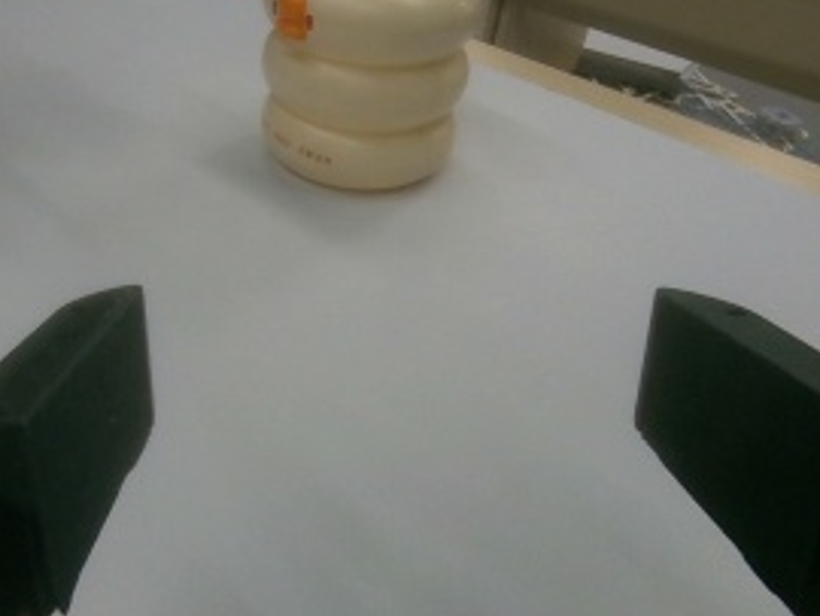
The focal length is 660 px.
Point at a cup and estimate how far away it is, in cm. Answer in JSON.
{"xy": [362, 53], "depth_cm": 27.9}
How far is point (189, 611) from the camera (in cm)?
17.1
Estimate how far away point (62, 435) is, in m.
0.072
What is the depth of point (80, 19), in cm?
47.1
